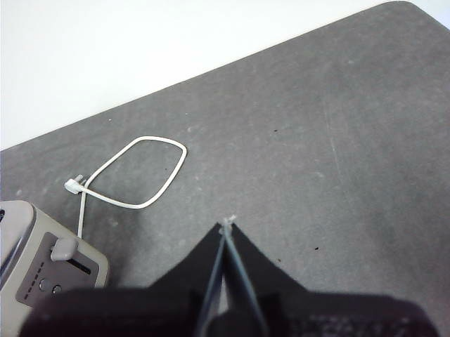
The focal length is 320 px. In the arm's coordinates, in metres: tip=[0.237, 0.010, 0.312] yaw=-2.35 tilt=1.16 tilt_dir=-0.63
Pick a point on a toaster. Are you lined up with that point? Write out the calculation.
Toaster: pixel (43, 260)
Where the gripper would land if lowered vertically: below the image
Offset right in the image ≈ -0.277 m
Offset up in the image ≈ 0.103 m
Image right, in the arm's axes = (cos(yaw), sin(yaw)) = (cos(-2.35), sin(-2.35)) = (-0.703, -0.711)
Image up, in the arm's axes = (-sin(yaw), cos(yaw)) = (0.711, -0.703)
Move = offset right × image right + offset up × image up = -0.277 × (-0.703, -0.711) + 0.103 × (0.711, -0.703) = (0.268, 0.125) m
Goal = tip + move = (0.237, 0.010) + (0.268, 0.125) = (0.505, 0.135) m
Distance to move = √(0.268² + 0.125²) = 0.296 m
Lined up (within 0.02 m)? 0.296 ≥ 0.02, so no
